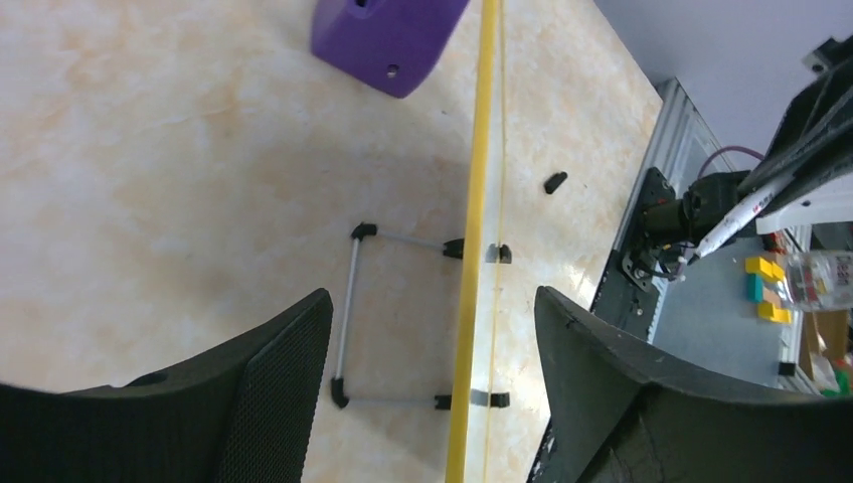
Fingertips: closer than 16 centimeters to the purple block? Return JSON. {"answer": false}
